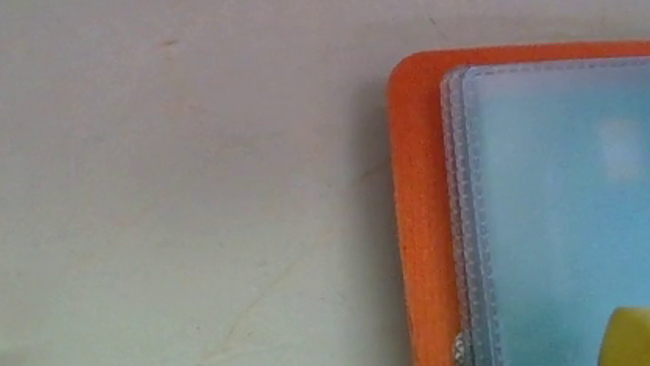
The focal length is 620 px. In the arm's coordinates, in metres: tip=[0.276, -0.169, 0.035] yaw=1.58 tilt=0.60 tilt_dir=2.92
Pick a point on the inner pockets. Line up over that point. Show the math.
Inner pockets: pixel (594, 240)
Where the gripper would land: (276, 317)
Offset right in the image ≈ 0.053 m
Offset up in the image ≈ 0.014 m
Image right, in the arm's axes = (cos(yaw), sin(yaw)) = (cos(1.58), sin(1.58)) = (-0.009, 1.000)
Image up, in the arm's axes = (-sin(yaw), cos(yaw)) = (-1.000, -0.009)
Move = offset right × image right + offset up × image up = 0.053 × (-0.009, 1.000) + 0.014 × (-1.000, -0.009) = (-0.014, 0.053) m
Goal = tip + move = (0.276, -0.169) + (-0.014, 0.053) = (0.262, -0.116) m
Distance to move = √((-0.014)² + 0.053²) = 0.055 m
Already lined up (within 0.02 m)? 0.055 ≥ 0.02, so no
